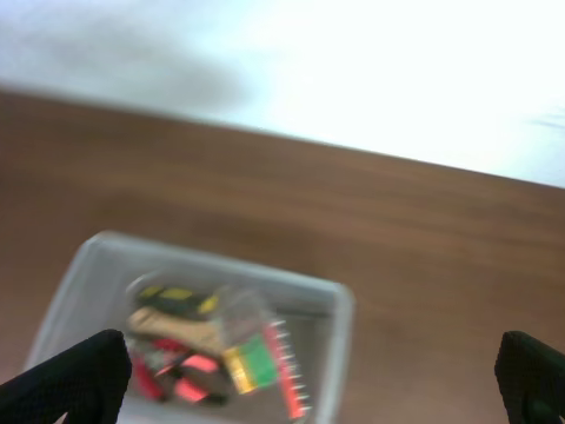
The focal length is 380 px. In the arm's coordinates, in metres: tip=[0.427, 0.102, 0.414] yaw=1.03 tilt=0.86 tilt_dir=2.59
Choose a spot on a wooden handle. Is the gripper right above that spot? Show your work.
Wooden handle: at (198, 335)
Going straight down, the gripper lands at: (307, 381)
Gap right in the picture ~ -0.139 m
Gap up in the picture ~ 0.052 m
Picture right, in the arm's axes = (cos(yaw), sin(yaw)) = (cos(1.03), sin(1.03)) = (0.515, 0.857)
Picture up, in the arm's axes = (-sin(yaw), cos(yaw)) = (-0.857, 0.515)
Move = gap right * picture right + gap up * picture up = -0.139 * (0.515, 0.857) + 0.052 * (-0.857, 0.515) = (-0.116, -0.092) m
Target = tip + move = (0.427, 0.102) + (-0.116, -0.092) = (0.311, 0.010) m
Distance to move = sqrt((-0.116)**2 + (-0.092)**2) = 0.148 m
Lined up (within 0.02 m)? 0.148 >= 0.02, so no
